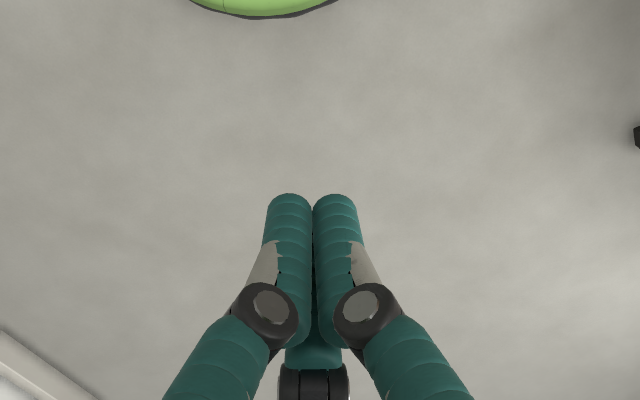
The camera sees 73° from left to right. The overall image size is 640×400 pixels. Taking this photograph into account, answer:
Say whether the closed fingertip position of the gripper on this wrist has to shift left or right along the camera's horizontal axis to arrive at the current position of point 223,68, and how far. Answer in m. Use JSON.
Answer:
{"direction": "left", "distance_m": 0.214}

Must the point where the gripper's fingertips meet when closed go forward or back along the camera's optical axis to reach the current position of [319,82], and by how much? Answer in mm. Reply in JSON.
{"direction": "forward", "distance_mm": 869}

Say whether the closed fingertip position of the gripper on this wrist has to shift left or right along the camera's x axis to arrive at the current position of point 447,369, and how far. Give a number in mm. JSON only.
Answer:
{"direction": "right", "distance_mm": 24}

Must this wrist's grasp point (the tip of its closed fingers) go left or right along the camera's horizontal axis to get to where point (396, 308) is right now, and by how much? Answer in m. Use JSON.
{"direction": "right", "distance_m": 0.018}

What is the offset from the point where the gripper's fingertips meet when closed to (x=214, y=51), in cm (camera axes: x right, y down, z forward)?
(-22.9, -33.7, 82.5)

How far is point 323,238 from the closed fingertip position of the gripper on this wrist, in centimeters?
1.5

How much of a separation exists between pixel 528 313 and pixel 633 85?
77.0cm

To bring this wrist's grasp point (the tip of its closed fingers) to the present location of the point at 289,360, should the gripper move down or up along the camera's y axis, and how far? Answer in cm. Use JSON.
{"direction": "down", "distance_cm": 2.6}

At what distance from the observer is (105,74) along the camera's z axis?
0.975 m

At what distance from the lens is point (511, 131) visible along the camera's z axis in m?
1.079

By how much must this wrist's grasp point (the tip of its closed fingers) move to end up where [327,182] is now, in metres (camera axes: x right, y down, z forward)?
(0.022, -0.058, 1.015)

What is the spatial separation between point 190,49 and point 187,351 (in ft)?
3.367

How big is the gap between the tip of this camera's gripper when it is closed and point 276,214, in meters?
0.014

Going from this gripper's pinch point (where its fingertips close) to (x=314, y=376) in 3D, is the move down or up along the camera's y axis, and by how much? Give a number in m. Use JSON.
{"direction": "down", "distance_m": 0.029}

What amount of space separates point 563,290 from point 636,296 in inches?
9.95

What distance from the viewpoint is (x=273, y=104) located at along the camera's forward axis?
40.31 inches

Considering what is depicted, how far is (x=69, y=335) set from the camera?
4.718ft

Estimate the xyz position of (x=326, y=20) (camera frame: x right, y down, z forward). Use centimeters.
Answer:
(1.4, -38.2, 92.6)

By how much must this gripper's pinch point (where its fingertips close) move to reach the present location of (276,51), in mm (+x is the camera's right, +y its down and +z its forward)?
(-93, -339, 828)

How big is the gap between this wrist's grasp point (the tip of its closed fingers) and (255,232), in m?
1.116
